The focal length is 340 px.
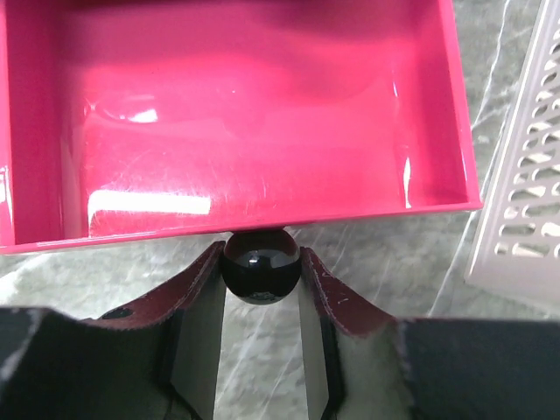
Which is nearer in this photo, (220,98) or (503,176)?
(220,98)

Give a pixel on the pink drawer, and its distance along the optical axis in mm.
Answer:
(263, 131), 156 mm

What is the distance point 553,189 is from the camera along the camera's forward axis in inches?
7.56

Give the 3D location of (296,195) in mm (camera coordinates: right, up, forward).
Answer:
(8, 7, 152)

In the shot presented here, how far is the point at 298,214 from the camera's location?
0.150m

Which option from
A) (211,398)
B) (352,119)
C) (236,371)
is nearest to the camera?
(211,398)

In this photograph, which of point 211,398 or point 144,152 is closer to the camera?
point 211,398

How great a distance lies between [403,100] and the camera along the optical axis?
157 millimetres

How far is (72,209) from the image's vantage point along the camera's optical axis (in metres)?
0.145

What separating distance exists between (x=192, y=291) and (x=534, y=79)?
288 millimetres

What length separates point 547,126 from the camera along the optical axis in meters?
0.215

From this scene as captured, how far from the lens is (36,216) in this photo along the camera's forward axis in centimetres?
13.0

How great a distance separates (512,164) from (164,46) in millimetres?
230

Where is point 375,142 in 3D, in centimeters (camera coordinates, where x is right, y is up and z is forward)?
(4.5, 3.2, 15.7)

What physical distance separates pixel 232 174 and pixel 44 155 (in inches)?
2.94

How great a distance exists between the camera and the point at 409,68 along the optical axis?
0.154 meters

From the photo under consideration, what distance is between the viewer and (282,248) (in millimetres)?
127

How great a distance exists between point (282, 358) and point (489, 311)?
5.88 inches
